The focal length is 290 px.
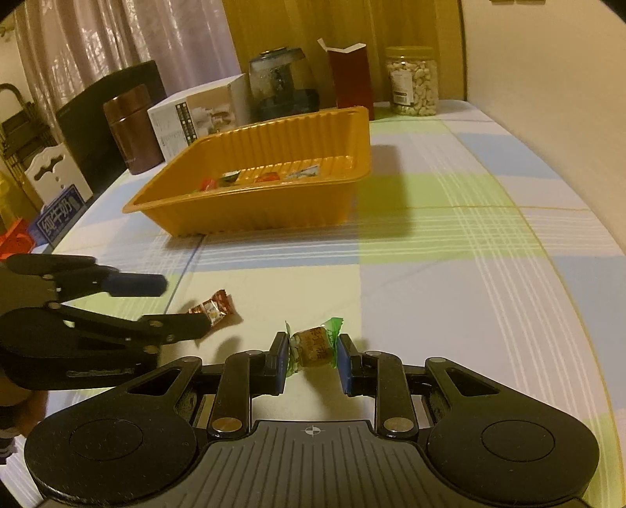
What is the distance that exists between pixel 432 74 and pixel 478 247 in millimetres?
397

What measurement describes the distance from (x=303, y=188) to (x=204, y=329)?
0.436 ft

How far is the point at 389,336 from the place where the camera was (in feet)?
0.61

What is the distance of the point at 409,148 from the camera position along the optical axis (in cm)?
37.2

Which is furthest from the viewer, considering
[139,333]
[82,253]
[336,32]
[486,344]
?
[336,32]

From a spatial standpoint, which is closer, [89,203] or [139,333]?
[139,333]

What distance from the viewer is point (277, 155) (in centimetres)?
39.7

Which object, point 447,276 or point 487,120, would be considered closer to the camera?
point 447,276

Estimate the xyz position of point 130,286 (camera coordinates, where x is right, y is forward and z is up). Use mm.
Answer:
(-132, 184, -11)

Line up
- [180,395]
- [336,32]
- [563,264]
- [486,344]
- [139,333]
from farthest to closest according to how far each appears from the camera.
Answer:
[336,32] > [563,264] > [486,344] > [139,333] > [180,395]

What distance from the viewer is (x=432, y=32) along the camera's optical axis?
0.42 meters

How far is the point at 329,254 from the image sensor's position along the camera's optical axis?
0.825ft

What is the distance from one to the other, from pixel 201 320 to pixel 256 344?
1.75 inches

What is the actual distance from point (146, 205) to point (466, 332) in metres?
0.31

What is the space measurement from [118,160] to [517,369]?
1.06m

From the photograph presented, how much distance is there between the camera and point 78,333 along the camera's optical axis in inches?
4.03

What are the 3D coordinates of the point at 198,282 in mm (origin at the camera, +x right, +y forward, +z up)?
(-106, 261, -10)

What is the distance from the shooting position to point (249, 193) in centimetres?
24.1

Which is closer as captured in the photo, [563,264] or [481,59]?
[563,264]

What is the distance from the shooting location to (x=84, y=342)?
100mm

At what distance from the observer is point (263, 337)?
0.669 feet

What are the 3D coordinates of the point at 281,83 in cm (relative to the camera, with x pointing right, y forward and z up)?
(-5.4, 44.2, 33.4)

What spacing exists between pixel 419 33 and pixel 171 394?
0.70m
